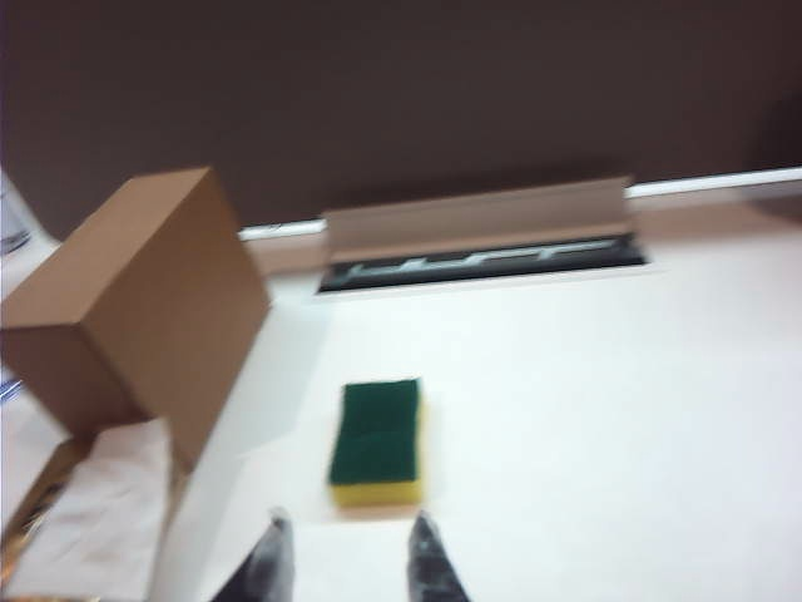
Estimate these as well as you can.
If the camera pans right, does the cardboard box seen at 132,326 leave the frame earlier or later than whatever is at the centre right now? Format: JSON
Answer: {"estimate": "earlier"}
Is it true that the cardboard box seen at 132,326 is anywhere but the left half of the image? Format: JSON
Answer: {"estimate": "no"}
